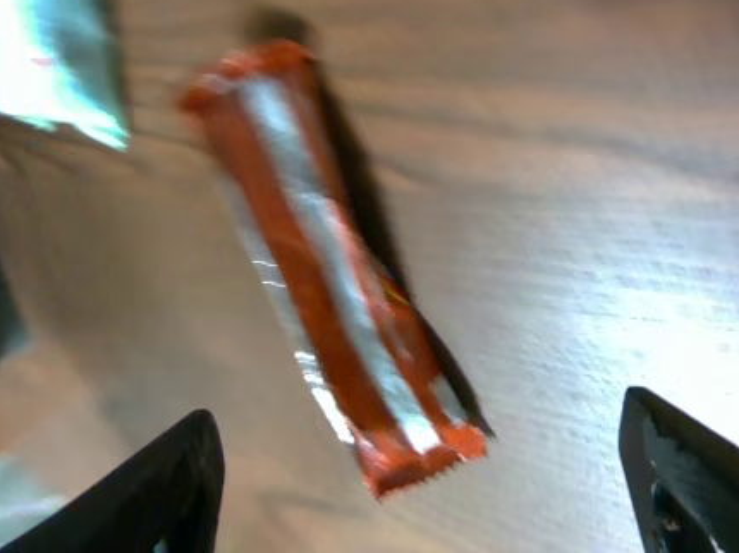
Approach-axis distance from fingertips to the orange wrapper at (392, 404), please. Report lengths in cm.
approximately 9.0 centimetres

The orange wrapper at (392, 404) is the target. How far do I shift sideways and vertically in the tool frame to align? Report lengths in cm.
0.5 centimetres left / 6.9 centimetres down

